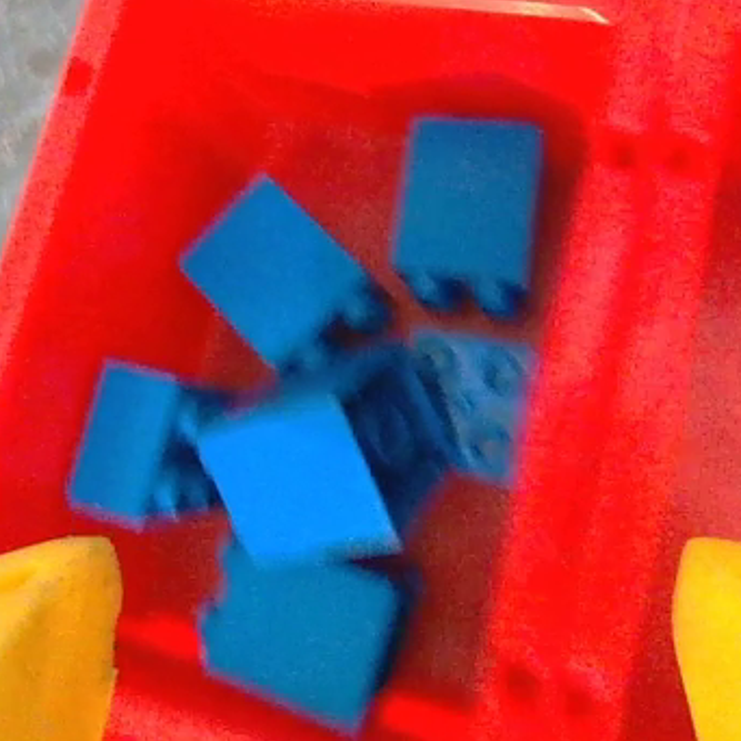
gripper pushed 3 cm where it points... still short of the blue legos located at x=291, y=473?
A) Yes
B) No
A)
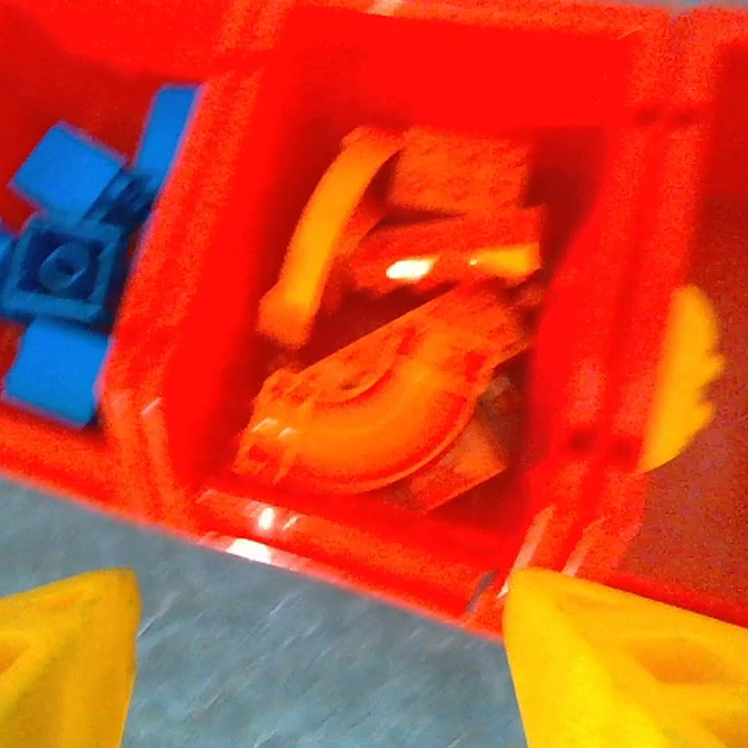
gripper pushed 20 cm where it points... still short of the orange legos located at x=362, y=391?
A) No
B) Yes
A)
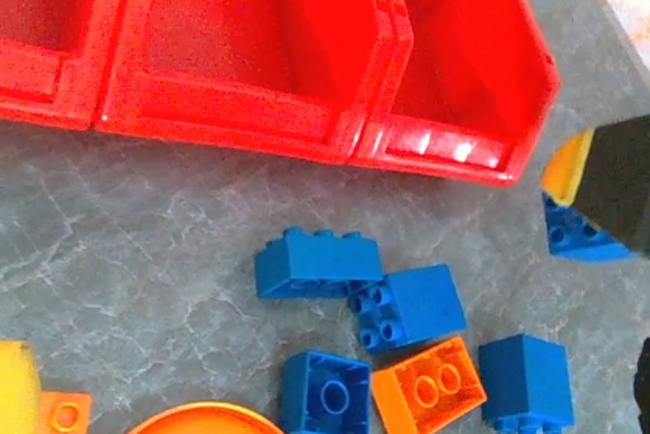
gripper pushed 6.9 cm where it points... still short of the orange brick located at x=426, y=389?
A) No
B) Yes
B)
